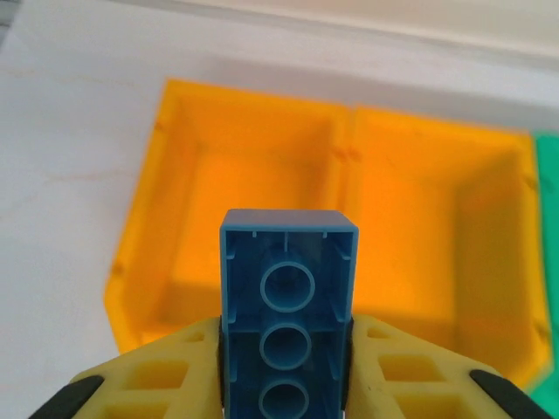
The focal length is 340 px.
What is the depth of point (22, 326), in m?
0.248
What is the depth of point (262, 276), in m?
0.081
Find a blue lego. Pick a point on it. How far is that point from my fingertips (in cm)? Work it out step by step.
Where the fingertips would meet: pixel (285, 336), depth ≈ 9.4 cm
Blue lego: pixel (288, 261), depth ≈ 8.0 cm
Ahead = object depth − fingertip depth = 8.0 − 9.4 = -1.4 cm
Right of the fingertips ≈ 0.0 cm
Down from the fingertips ≈ -2.3 cm
Distance = √(ahead² + right² + down²) = √((-1.4)² + 0.0² + (-2.3)²) = 2.7 cm
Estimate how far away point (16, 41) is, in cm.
31.2
